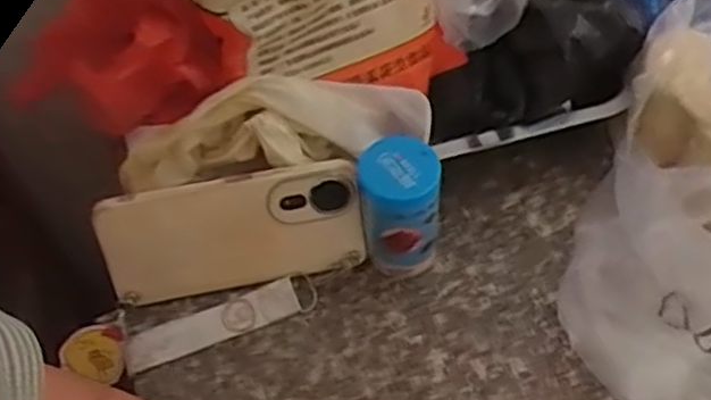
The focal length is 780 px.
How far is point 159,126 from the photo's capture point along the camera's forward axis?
0.537 m

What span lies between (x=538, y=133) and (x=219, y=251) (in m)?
0.229

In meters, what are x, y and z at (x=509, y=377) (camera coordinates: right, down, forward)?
(0.093, 0.108, 0.472)

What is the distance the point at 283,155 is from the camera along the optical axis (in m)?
0.487

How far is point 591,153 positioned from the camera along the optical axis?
564 millimetres

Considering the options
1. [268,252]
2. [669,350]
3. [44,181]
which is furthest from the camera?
[44,181]

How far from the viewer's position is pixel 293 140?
486 millimetres

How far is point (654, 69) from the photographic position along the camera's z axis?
0.511 metres

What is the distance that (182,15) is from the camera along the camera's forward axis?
1.717 ft

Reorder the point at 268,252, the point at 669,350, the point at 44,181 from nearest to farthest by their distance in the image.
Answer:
1. the point at 669,350
2. the point at 268,252
3. the point at 44,181

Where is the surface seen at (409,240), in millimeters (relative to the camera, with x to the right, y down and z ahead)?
(34, 25, 485)

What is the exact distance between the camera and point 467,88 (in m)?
0.534

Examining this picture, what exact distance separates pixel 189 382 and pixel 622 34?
1.176 feet

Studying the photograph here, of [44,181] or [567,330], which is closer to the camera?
[567,330]

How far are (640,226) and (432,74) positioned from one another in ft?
0.615

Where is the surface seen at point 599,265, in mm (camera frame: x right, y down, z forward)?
(147, 39, 470)

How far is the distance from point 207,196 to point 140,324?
0.104 meters

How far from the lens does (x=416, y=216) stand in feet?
1.529

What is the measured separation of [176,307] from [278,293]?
0.226 feet

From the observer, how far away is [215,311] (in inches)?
19.91

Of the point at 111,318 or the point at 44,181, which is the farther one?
the point at 44,181

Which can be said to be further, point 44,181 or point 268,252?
point 44,181

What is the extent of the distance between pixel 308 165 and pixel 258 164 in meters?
0.031
